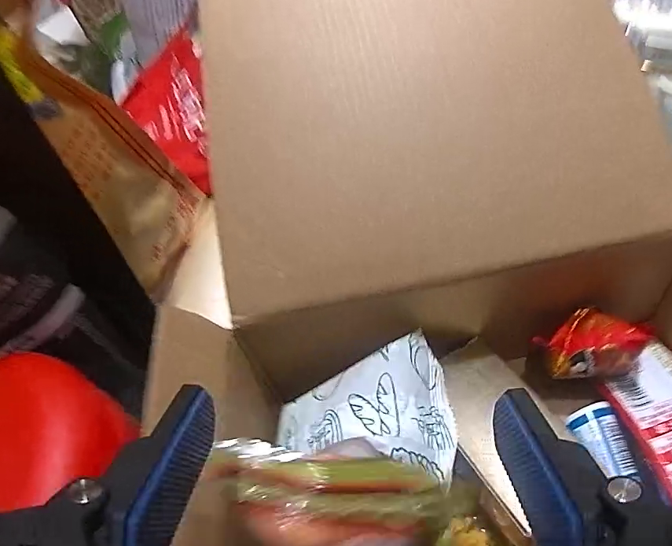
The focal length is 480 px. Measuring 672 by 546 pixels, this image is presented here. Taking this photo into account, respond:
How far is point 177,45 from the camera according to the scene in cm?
32.7

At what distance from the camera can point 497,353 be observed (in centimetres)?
25.1

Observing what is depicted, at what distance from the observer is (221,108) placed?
21.9cm

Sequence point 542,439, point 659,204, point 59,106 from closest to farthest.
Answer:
1. point 542,439
2. point 59,106
3. point 659,204

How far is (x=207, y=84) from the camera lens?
0.22 m

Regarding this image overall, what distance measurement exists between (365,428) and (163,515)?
3.97 inches

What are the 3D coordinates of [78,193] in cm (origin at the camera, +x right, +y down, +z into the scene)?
(-10.1, -3.0, 16.8)

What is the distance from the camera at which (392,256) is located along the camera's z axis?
204 mm

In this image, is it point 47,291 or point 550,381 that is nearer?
point 47,291

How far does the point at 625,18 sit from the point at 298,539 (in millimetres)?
345

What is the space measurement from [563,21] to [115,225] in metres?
0.25

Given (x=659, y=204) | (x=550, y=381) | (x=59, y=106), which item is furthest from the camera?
(x=550, y=381)

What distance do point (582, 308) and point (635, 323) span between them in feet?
0.19

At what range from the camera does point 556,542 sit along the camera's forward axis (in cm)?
7.1

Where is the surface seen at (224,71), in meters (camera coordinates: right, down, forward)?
(-0.056, -0.100, 0.222)

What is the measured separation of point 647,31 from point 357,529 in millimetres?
332

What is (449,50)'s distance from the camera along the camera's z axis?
21.1 centimetres

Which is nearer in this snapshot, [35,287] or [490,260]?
[35,287]

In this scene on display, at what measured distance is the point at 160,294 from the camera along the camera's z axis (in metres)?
0.27

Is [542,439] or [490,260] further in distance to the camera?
[490,260]

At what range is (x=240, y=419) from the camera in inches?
7.69

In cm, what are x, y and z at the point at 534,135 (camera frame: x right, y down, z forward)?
(9.1, -6.3, 20.3)

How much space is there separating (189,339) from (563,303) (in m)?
0.18
